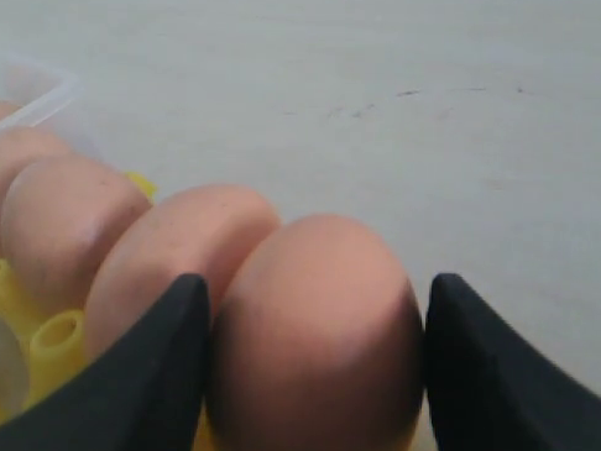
In camera coordinates, the egg at (x=315, y=391) has a depth of nine centimetres.
